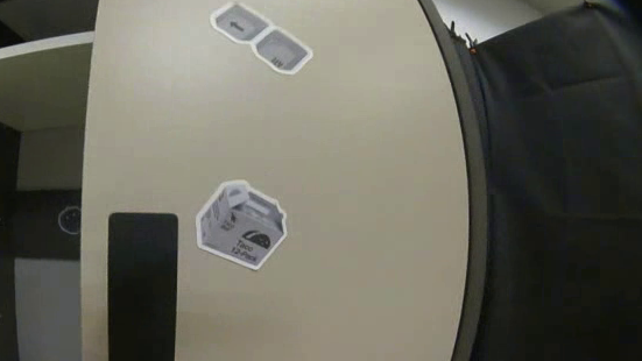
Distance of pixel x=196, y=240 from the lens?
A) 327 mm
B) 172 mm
B) 172 mm

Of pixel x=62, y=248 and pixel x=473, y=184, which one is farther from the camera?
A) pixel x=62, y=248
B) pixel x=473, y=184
A) pixel x=62, y=248

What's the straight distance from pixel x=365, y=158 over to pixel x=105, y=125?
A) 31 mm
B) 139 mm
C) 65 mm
B) 139 mm

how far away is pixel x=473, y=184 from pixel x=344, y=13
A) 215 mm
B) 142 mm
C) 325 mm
B) 142 mm

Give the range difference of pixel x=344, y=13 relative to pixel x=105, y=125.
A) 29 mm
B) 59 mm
B) 59 mm

